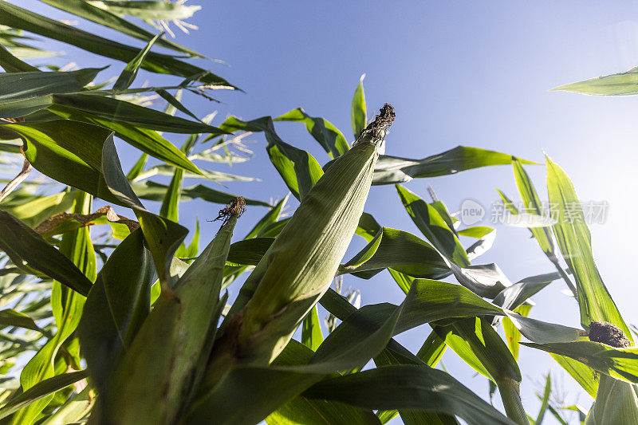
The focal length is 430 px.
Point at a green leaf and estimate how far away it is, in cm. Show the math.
Location: (580, 251)
Opposite edges: (548, 157), (629, 339)
Apparent size = sqrt((629 - 548)**2 + (339 - 157)**2) = 199 px
True size ~ 30.0 cm
Depth = focal length * true size / apparent size = 430 * 30.0 / 199 = 64.8 cm
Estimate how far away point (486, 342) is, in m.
0.510
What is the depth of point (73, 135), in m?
0.452
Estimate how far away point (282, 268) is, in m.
0.335
